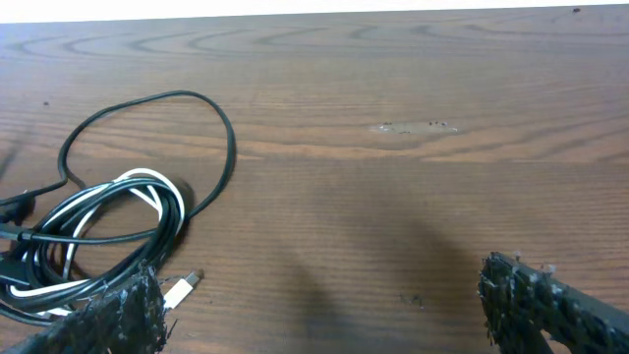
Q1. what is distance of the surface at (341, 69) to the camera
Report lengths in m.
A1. 0.396 m

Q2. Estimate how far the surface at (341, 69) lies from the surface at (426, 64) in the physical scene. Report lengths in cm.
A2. 10.5 cm

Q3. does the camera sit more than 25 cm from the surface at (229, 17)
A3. Yes

